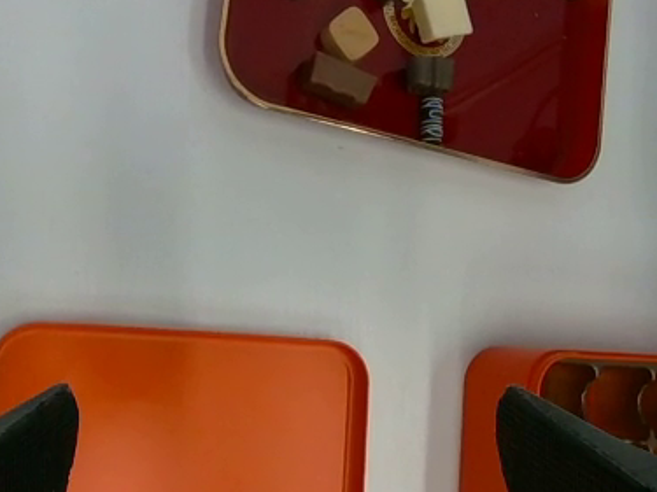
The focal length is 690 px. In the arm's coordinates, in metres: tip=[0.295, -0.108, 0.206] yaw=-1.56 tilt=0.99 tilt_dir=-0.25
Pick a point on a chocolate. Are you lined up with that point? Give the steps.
Chocolate: pixel (332, 79)
Where the gripper would land if it went straight down: (139, 382)
Error right in the picture ≈ 0.089 m
Error up in the picture ≈ 0.151 m
Picture right, in the arm's axes = (cos(yaw), sin(yaw)) = (cos(-1.56), sin(-1.56)) = (0.011, -1.000)
Picture up, in the arm's axes = (-sin(yaw), cos(yaw)) = (1.000, 0.011)
Move = error right · picture right + error up · picture up = 0.089 · (0.011, -1.000) + 0.151 · (1.000, 0.011) = (0.152, -0.087) m
New position = tip + move = (0.295, -0.108) + (0.152, -0.087) = (0.447, -0.195) m
Distance to move = √(0.152² + (-0.087)²) = 0.175 m
Lined up (within 0.02 m)? 0.175 ≥ 0.02, so no
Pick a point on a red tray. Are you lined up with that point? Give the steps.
Red tray: pixel (531, 67)
Where the gripper would land if it went straight down: (139, 382)
Error right in the picture ≈ 0.231 m
Error up in the picture ≈ 0.190 m
Picture right, in the arm's axes = (cos(yaw), sin(yaw)) = (cos(-1.56), sin(-1.56)) = (0.011, -1.000)
Picture up, in the arm's axes = (-sin(yaw), cos(yaw)) = (1.000, 0.011)
Move = error right · picture right + error up · picture up = 0.231 · (0.011, -1.000) + 0.190 · (1.000, 0.011) = (0.193, -0.229) m
New position = tip + move = (0.295, -0.108) + (0.193, -0.229) = (0.488, -0.337) m
Distance to move = √(0.193² + (-0.229)²) = 0.299 m
Lined up (within 0.02 m)? 0.299 ≥ 0.02, so no
